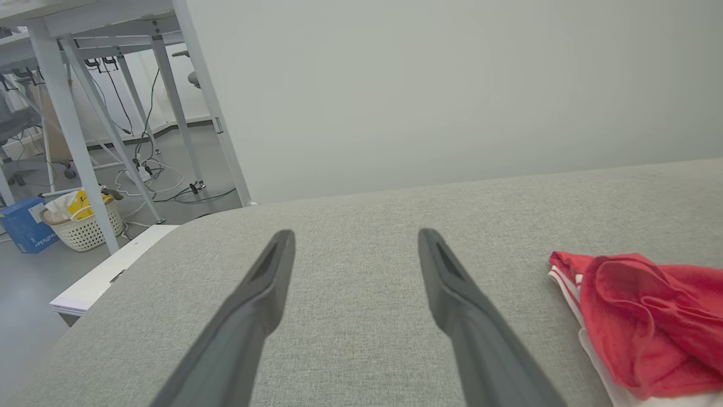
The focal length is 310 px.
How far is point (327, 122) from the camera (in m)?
0.65
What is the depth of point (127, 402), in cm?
23.0
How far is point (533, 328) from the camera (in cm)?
22.3
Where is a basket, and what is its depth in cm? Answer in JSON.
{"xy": [80, 234], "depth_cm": 124.6}
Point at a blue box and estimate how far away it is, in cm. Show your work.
Pixel: (32, 234)
Opposite edges: (17, 203), (38, 252)
Span in the image = sqrt((38 - 17)^2 + (252 - 203)^2) = 53 px
Actual span ≈ 22.9 cm
Depth = focal length * actual span / span in the image = 310 * 22.9 / 53 = 133.9 cm
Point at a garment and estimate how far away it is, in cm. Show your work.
Pixel: (664, 312)
Opposite edges: (650, 261), (650, 395)
Span in the image = 395 - 261 = 134 px
Actual span ≈ 8.2 cm
Depth = focal length * actual span / span in the image = 310 * 8.2 / 134 = 19.0 cm
